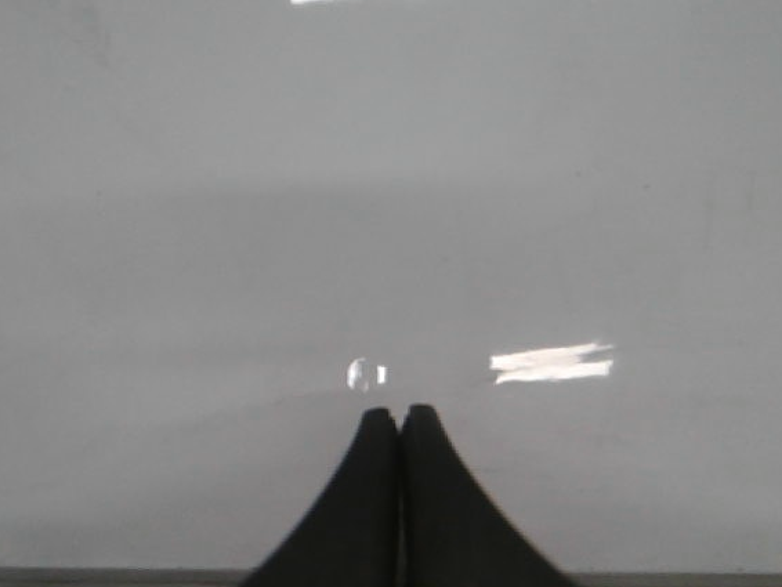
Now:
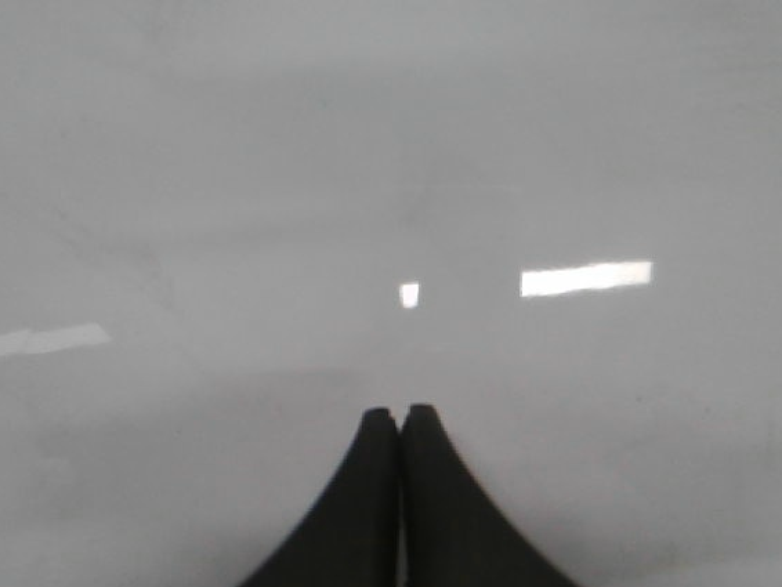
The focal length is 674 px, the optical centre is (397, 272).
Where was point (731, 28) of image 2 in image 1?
out of view
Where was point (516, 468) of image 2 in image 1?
[451, 253]
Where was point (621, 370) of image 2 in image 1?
[562, 152]
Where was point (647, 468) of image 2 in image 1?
[584, 255]
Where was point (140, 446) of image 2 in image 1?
[57, 217]
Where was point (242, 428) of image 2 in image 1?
[168, 201]
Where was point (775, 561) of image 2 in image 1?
[714, 360]
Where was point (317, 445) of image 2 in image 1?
[246, 222]
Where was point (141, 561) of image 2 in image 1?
[43, 346]
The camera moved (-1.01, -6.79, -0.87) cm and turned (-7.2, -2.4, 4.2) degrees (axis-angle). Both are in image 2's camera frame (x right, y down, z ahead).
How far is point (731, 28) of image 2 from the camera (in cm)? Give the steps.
Same point in image 1: out of view, so can't triangulate
Depth ≈ 13.7 cm
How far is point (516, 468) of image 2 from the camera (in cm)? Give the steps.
Same point in image 1: (451, 253)
Lens distortion: small
Without the rotation = (451, 253) rotated by (7.2, 2.4, -4.2) degrees = (476, 162)
Parallax in y = 162 - 468 = -306 px
Pixels from centre = 162 - 272 = -110 px
Depth = (focal length × move down - pixels from centre × move ahead) / parallax = (674 × (-6.79) - (-110) × (-0.87)) / (-306) = (-4576.46 - 95.7) / (-306) = -4672.16 / (-306) = 15.3 cm
